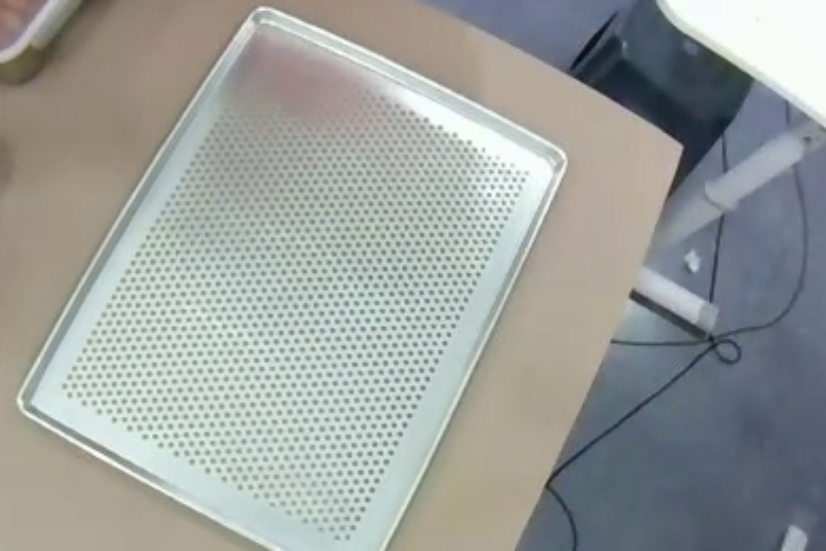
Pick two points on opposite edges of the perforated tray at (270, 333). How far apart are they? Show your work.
Physical span ≈ 31.0 cm
Edges: (127, 204), (468, 374)
Apparent span = √((468 - 127)² + (374 - 204)²) = 381 px
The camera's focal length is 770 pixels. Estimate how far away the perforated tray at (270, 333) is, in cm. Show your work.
Depth = focal length × physical span / apparent span = 770 × 31.0 / 381 = 62.7 cm
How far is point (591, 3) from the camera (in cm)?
165.5
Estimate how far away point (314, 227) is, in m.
0.62
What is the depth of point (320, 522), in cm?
58.2
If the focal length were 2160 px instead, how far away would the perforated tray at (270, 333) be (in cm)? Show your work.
Depth = focal length × physical span / apparent span = 2160 × 31.0 / 381 = 175.7 cm
